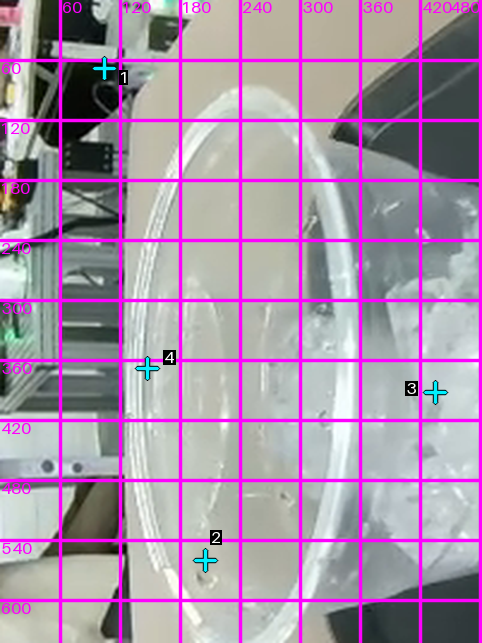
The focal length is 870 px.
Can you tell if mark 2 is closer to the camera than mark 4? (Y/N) Y.
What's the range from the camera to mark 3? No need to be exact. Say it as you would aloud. Twelve centimetres.
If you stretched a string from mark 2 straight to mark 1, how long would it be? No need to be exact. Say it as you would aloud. Two hundred fifty-eight centimetres.
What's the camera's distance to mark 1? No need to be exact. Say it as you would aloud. Two hundred fifty-seven centimetres.
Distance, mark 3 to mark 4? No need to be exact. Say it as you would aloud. Eight centimetres.
